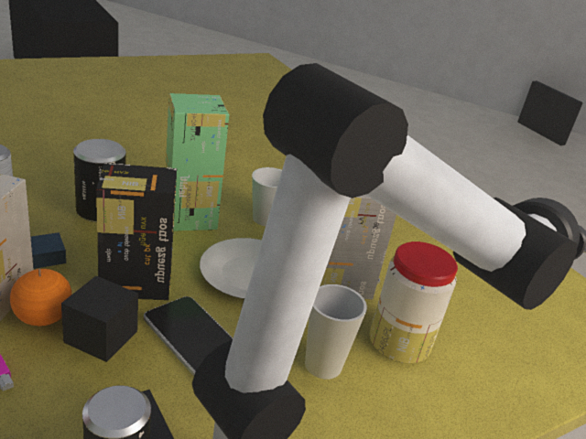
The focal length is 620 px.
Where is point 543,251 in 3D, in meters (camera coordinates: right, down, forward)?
(0.189, 0.024, 0.466)

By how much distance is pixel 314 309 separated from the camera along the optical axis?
691mm

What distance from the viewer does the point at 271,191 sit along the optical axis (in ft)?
3.155

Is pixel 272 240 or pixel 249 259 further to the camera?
pixel 249 259

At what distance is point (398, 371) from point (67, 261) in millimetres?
471

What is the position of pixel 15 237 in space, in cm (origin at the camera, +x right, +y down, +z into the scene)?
(-32.8, 2.1, 72.9)

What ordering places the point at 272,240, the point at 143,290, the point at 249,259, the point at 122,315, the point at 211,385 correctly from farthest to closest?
1. the point at 249,259
2. the point at 143,290
3. the point at 122,315
4. the point at 211,385
5. the point at 272,240

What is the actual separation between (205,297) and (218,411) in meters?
0.355

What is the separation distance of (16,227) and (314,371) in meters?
0.392

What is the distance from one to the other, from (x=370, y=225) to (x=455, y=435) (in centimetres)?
27.6

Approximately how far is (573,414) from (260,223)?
52.3 cm

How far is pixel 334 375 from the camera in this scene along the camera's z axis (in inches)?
29.12

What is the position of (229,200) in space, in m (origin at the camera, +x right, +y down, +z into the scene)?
(-0.109, -0.032, 1.057)

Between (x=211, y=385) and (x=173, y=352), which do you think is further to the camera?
(x=173, y=352)

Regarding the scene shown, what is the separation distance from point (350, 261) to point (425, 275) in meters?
0.151

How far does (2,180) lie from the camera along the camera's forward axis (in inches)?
28.05

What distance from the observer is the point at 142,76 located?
149.1 cm

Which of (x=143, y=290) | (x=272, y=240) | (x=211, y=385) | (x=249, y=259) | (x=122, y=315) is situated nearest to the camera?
(x=272, y=240)

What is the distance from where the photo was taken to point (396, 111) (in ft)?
1.249

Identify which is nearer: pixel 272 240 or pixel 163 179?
pixel 272 240

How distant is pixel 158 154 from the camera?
3.817ft

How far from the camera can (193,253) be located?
0.913 meters

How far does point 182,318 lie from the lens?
2.555 ft
